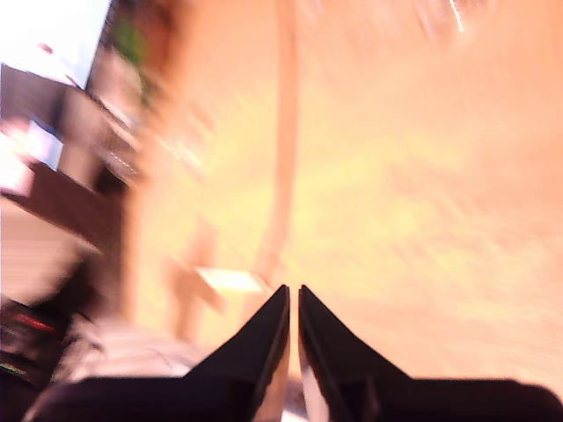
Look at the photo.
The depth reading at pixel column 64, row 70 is 79 centimeters.
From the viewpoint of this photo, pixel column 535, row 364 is 19 centimeters away.
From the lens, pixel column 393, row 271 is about 27 centimeters away.
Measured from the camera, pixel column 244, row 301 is 43 centimeters away.
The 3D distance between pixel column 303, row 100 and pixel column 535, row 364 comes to 28 centimeters.
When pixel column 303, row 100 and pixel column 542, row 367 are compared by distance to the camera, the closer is pixel column 542, row 367.
